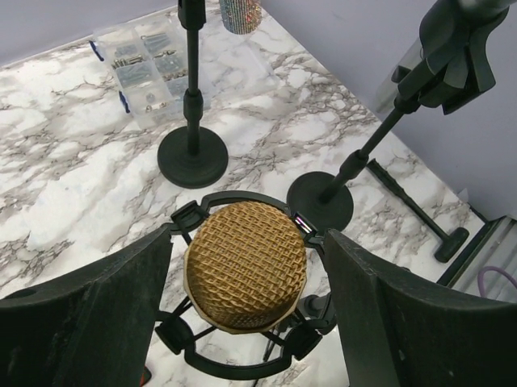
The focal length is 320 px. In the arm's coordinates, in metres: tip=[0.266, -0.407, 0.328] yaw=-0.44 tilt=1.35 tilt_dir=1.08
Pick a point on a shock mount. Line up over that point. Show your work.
Shock mount: pixel (194, 216)
Where the gripper would land: (247, 237)
Error right in the image: about -0.025 m
Error up in the image: about 0.018 m
Image right, in the arm's axes = (cos(yaw), sin(yaw)) = (cos(-0.44), sin(-0.44)) = (0.905, -0.426)
Image up, in the arm's axes = (-sin(yaw), cos(yaw)) = (0.426, 0.905)
Move = error right * image right + error up * image up = -0.025 * (0.905, -0.426) + 0.018 * (0.426, 0.905) = (-0.015, 0.027) m
Target = tip + move = (0.266, -0.407) + (-0.015, 0.027) = (0.251, -0.380) m
Length of the move = sqrt((-0.015)^2 + 0.027^2) = 0.031 m
Already lined up (within 0.02 m)? 0.031 >= 0.02, so no
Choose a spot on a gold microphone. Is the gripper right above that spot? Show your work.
Gold microphone: pixel (245, 278)
Where the gripper would land: (247, 237)
Error right in the image: about -0.006 m
Error up in the image: about -0.028 m
Image right, in the arm's axes = (cos(yaw), sin(yaw)) = (cos(-0.44), sin(-0.44)) = (0.905, -0.426)
Image up, in the arm's axes = (-sin(yaw), cos(yaw)) = (0.426, 0.905)
Move = error right * image right + error up * image up = -0.006 * (0.905, -0.426) + (-0.028) * (0.426, 0.905) = (-0.017, -0.023) m
Target = tip + move = (0.266, -0.407) + (-0.017, -0.023) = (0.249, -0.430) m
Length of the move = sqrt((-0.017)^2 + (-0.023)^2) = 0.029 m
Lined up (within 0.02 m)? 0.029 >= 0.02, so no
